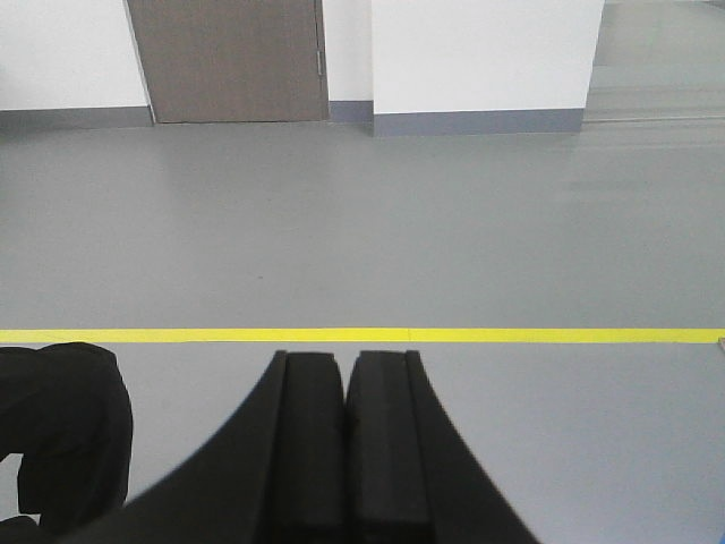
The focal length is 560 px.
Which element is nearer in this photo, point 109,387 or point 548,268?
point 109,387

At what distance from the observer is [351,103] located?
277.4 cm

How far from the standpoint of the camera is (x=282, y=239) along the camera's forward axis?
187.1 centimetres

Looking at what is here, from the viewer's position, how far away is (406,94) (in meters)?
2.512

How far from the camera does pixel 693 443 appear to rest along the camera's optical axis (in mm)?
1124

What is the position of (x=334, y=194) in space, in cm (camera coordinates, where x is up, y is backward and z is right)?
(20.4, -214.2, -6.1)

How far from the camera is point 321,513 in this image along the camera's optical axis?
0.083 meters

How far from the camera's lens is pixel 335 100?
2.778 metres

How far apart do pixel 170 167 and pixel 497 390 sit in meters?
1.751

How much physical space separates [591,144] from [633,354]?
1.316 meters

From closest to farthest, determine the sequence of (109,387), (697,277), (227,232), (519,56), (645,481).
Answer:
1. (109,387)
2. (645,481)
3. (697,277)
4. (227,232)
5. (519,56)

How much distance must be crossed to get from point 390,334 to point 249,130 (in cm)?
166.0

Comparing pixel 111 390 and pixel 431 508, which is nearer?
pixel 431 508

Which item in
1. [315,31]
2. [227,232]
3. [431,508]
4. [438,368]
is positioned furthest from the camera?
[315,31]

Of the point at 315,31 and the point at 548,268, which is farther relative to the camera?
the point at 315,31

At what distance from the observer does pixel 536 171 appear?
2213mm

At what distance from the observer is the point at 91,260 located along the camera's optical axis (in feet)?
5.984

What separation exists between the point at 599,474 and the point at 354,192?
132.9 centimetres

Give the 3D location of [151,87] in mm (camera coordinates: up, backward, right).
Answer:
(796, -2805, -993)

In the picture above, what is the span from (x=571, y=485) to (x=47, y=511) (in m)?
0.878

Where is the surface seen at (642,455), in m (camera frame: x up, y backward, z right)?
(-0.408, -1.109, 0.573)

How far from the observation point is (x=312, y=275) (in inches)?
66.35

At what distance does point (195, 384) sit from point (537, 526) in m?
0.790
